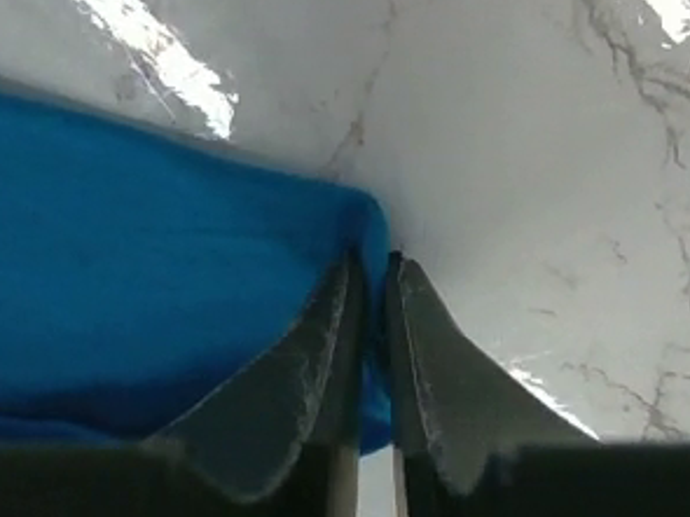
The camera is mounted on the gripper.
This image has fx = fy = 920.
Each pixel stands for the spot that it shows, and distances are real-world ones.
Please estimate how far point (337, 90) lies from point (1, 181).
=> Somewhere around 5.4 centimetres.
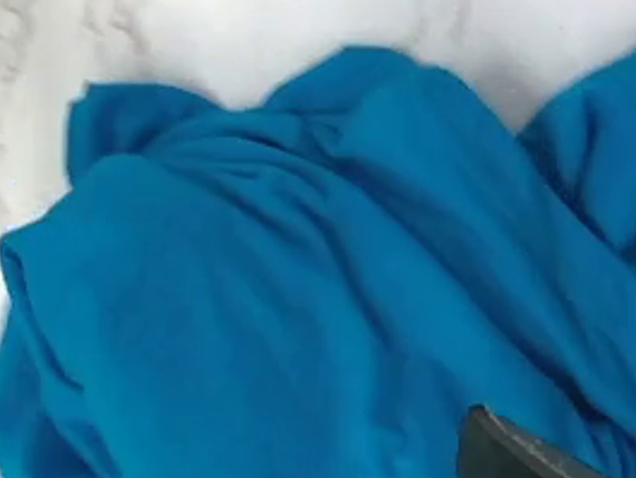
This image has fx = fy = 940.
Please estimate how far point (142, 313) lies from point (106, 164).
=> Somewhere around 5.7 centimetres.
